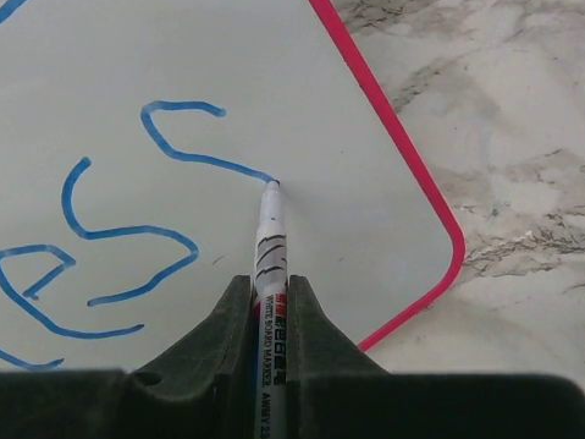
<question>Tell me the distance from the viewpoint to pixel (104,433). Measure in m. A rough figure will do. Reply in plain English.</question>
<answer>Looking through the camera, pixel (104,433) is about 0.03m away.</answer>
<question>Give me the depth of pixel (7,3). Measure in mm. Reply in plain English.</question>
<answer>The distance between the lens and pixel (7,3) is 136mm.</answer>
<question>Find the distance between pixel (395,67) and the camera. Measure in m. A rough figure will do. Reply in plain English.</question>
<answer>The depth of pixel (395,67) is 0.26m.</answer>
